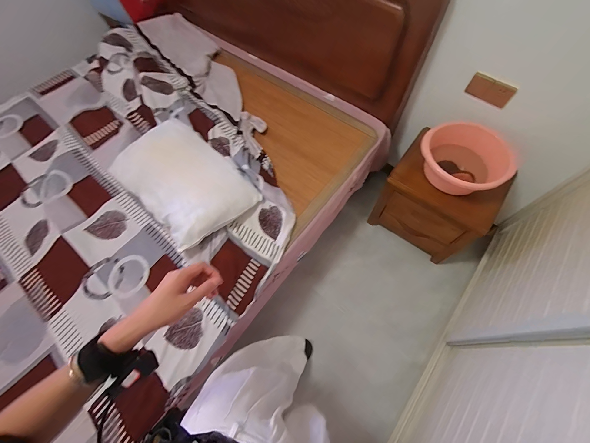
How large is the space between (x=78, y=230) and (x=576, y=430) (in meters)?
1.672

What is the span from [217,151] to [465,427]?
1.412m

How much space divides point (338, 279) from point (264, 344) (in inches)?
25.30

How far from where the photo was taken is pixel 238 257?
1046 mm

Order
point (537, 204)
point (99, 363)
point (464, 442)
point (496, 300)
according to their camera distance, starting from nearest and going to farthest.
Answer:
point (99, 363), point (464, 442), point (496, 300), point (537, 204)

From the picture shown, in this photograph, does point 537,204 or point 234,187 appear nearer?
point 234,187

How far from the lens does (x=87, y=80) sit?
1537mm

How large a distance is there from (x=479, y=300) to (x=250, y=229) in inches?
42.97

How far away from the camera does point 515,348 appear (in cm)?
88.4

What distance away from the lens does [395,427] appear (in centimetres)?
118.9

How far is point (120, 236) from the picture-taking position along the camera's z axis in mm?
1128

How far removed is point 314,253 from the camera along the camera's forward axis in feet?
5.908

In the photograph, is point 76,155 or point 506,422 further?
point 76,155

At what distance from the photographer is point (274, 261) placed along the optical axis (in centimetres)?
106.4

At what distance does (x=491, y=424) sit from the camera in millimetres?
788

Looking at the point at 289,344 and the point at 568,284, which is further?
the point at 289,344

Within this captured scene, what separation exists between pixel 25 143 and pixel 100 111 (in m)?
0.408

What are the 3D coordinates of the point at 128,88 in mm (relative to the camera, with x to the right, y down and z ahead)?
(-876, -701, 1411)

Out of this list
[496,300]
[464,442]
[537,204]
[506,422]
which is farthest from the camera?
[537,204]

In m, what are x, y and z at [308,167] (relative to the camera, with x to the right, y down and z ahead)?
(0.063, -0.258, 1.293)

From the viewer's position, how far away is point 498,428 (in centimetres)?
76.1

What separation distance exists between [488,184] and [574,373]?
2.364 ft

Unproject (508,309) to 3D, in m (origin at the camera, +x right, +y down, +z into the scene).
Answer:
(0.812, 0.336, 1.023)
